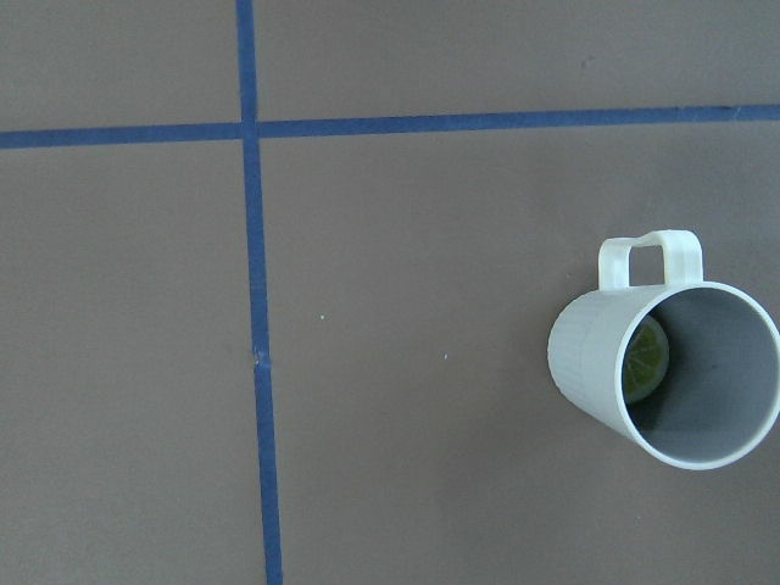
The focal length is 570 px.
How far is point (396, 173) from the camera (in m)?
0.34
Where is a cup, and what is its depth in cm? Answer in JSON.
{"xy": [713, 407], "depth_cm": 29.8}
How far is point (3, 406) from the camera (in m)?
0.33
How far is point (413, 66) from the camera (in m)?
0.34
